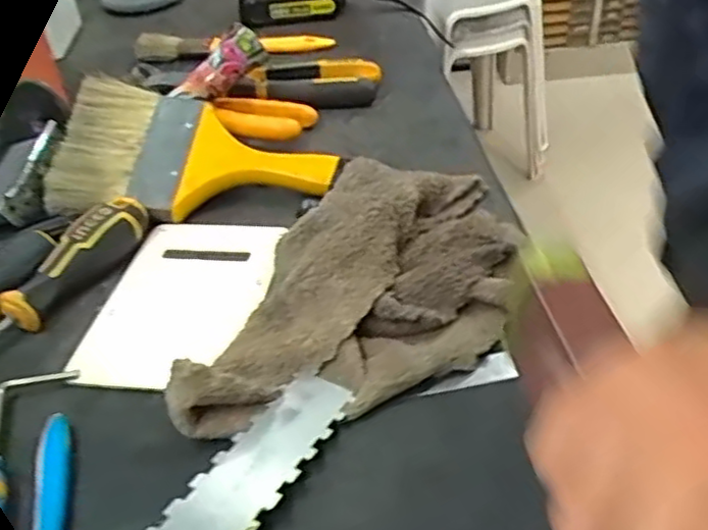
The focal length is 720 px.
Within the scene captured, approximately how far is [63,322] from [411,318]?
209mm

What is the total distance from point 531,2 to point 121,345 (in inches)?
57.06

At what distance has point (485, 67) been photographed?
2032 millimetres

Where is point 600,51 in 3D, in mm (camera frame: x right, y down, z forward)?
(754, -654, 2208)

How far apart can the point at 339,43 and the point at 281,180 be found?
25.8 centimetres

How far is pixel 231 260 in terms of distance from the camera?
1.474 ft

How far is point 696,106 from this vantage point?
248mm

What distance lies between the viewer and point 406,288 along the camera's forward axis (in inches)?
15.11

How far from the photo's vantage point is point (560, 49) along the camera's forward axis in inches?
85.72

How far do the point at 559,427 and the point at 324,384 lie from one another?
0.150 m

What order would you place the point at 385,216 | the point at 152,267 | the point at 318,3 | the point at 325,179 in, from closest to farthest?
the point at 385,216
the point at 152,267
the point at 325,179
the point at 318,3

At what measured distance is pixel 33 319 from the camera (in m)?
0.412

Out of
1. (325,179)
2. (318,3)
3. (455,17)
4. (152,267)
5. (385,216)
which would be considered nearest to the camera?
(385,216)

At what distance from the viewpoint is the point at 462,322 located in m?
0.376

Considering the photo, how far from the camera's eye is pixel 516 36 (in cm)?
161.6

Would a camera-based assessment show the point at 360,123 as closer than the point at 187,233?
No

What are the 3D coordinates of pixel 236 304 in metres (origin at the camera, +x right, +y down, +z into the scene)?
(-0.070, 0.023, 0.432)

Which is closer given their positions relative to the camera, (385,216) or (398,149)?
(385,216)

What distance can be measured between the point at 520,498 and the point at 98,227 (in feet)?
0.946

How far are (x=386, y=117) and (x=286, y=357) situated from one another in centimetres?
29.0

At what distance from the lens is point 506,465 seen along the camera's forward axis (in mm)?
320

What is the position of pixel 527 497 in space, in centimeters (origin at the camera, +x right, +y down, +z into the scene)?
(7.3, 9.8, 30.3)
